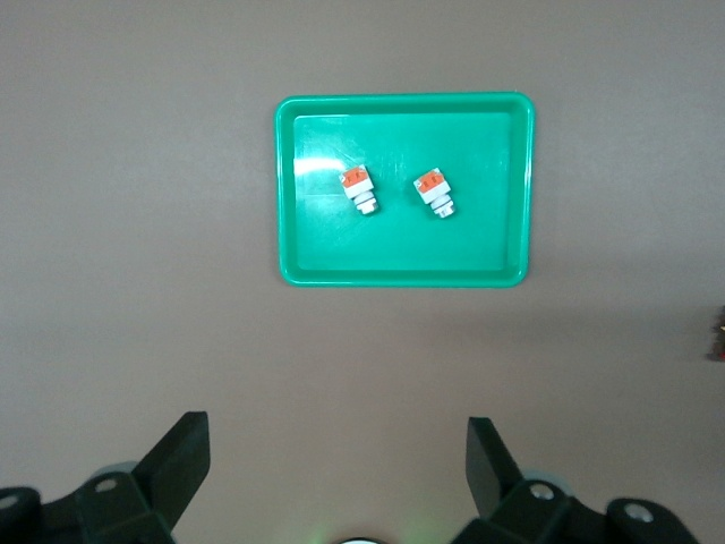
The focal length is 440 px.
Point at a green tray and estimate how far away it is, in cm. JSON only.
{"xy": [474, 136], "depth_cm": 58.9}
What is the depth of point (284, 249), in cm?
60.7
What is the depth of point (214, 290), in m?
0.643
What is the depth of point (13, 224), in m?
0.642
